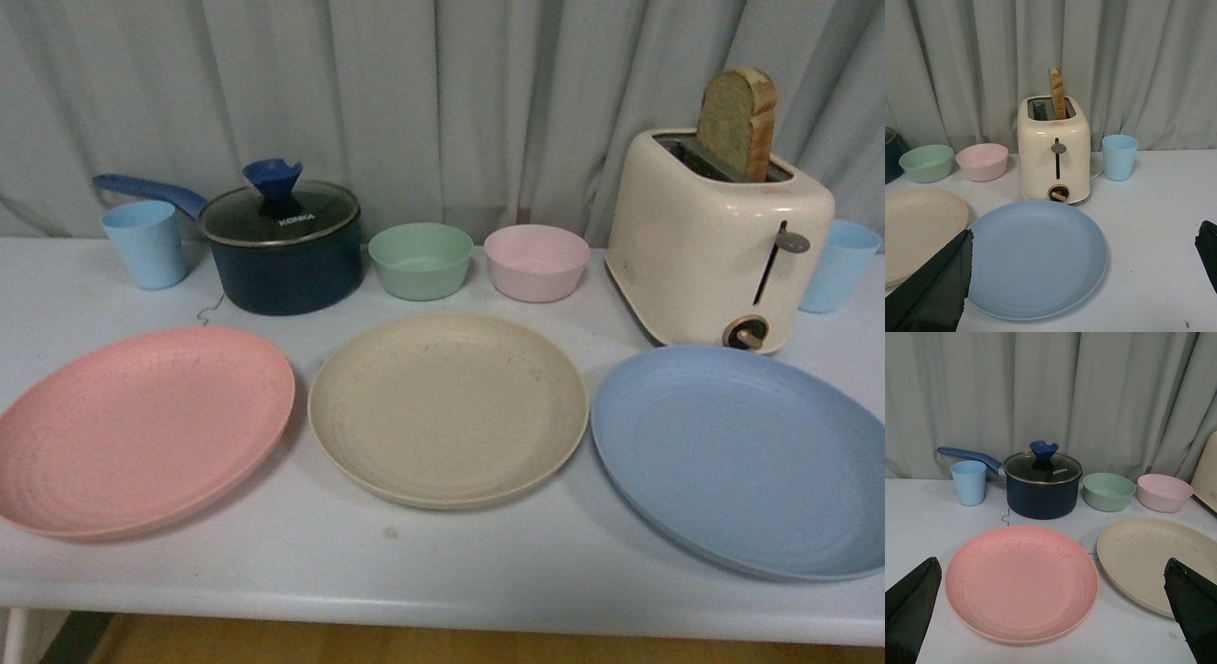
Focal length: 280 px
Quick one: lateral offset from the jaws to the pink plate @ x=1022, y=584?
Compared with the fingertips, the pink plate @ x=1022, y=584 sits off to the side by 7 mm to the left.
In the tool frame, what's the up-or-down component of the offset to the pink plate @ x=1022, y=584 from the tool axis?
On the wrist cam picture, the pink plate @ x=1022, y=584 is away from where the fingers aim, vertically, by 254 mm down.
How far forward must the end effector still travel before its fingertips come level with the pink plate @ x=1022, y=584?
Moving straight along its axis, the tool tip reaches the level of the pink plate @ x=1022, y=584 after 227 mm.
